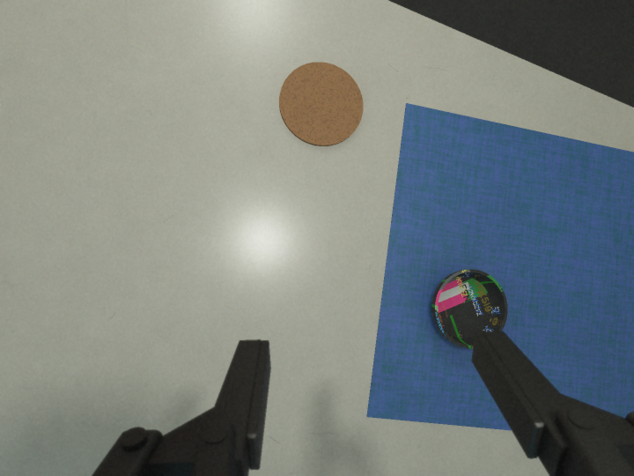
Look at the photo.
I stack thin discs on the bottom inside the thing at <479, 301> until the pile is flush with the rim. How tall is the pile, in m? ~0.017 metres
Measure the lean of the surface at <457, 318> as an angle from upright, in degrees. ~90°
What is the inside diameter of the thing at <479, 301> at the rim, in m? ~0.072 metres
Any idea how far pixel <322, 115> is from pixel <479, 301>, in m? ~0.251 metres
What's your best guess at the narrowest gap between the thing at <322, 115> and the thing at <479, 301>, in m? ~0.173 metres
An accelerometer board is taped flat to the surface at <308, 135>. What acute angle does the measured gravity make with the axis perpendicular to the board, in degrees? ~0°
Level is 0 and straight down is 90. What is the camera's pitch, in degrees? ~79°
